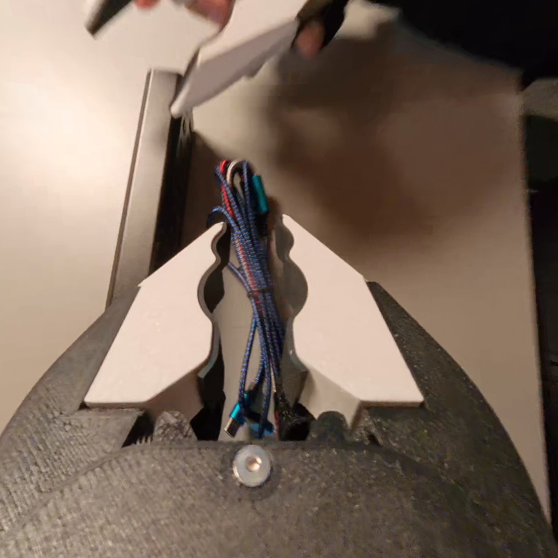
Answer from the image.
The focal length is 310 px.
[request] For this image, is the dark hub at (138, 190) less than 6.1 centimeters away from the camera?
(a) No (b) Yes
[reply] a
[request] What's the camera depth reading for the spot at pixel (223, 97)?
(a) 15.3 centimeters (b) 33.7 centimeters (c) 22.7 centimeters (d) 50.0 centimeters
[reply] c
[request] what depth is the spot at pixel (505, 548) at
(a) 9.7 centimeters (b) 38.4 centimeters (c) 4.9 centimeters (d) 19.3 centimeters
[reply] c
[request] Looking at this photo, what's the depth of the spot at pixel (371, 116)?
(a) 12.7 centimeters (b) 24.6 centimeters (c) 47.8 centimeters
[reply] b
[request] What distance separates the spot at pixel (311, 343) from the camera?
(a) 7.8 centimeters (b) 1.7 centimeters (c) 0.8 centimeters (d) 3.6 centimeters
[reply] a
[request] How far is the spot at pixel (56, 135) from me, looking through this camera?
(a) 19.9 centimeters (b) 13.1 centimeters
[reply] a
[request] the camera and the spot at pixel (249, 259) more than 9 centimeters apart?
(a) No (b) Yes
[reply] b
